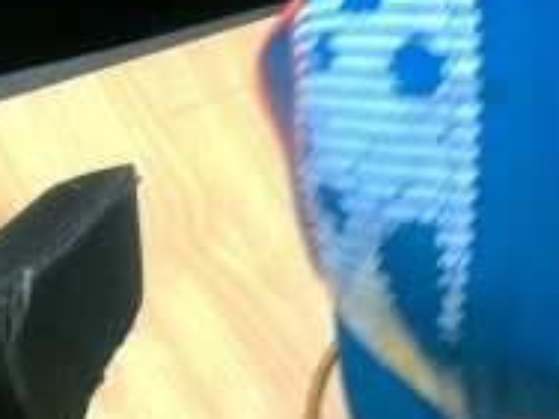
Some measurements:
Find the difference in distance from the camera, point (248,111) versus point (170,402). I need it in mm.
149 mm.
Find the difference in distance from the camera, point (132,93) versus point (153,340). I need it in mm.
149 mm.
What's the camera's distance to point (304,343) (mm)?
330 mm.
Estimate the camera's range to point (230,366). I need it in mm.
325 mm.
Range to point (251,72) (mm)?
495 mm.
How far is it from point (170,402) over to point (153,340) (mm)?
37 mm.
